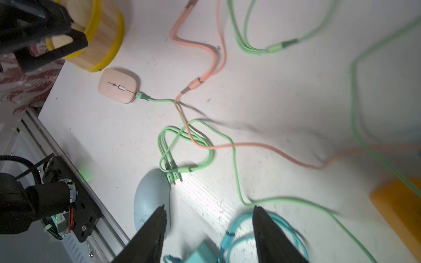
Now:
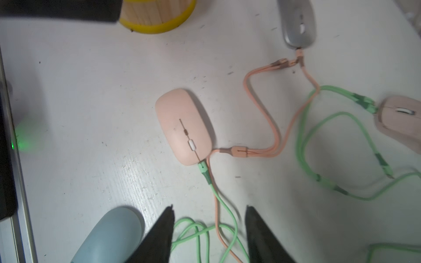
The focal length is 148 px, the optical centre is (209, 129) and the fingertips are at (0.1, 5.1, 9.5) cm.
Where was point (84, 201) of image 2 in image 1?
[129, 184]
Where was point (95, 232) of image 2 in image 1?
[138, 189]
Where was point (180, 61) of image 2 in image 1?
[134, 61]
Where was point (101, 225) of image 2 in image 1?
[139, 185]
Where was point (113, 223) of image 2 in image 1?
[145, 179]
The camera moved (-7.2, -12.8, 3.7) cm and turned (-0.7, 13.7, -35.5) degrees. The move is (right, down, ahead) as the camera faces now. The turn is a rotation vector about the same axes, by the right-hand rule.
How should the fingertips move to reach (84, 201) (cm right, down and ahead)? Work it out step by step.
In image 1: (129, 184)
Lens distortion: small
Without the rotation = (129, 184) rotated by (0.7, -13.7, 35.5) degrees = (56, 113)
Disparity in y = 113 − 201 = -88 px
Pixels from centre = 113 − 129 = -16 px
Depth = (focal length × move down − pixels from centre × move ahead) / disparity = (148 × (-12.8) − (-16) × 3.7) / (-88) = (-1894.4 − (-59.2)) / (-88) = -1835.2 / (-88) = 20.9 cm
Right of the camera ≈ -17.7 cm
Down from the camera ≈ 9.4 cm
Offset = (right, down, depth) − fingertips = (-17.7, 9.4, 20.9) − (0.1, 5.1, 9.5) = (-17.8, 4.3, 11.4) cm
Between the fingers? no
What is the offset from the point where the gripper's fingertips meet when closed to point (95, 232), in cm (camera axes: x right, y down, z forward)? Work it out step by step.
In image 1: (138, 189)
Lens distortion: small
Without the rotation = (138, 189) rotated by (0.7, -13.7, 35.5) degrees = (63, 124)
Disparity in y = 124 − 232 = -108 px
Pixels from centre = 124 − 129 = -5 px
Depth = (focal length × move down − pixels from centre × move ahead) / disparity = (148 × (-12.8) − (-5) × 3.7) / (-108) = (-1894.4 − (-18.5)) / (-108) = -1875.9 / (-108) = 17.4 cm
Right of the camera ≈ -13.4 cm
Down from the camera ≈ 11.4 cm
Offset = (right, down, depth) − fingertips = (-13.4, 11.4, 17.4) − (0.1, 5.1, 9.5) = (-13.5, 6.3, 7.9) cm
Between the fingers? no
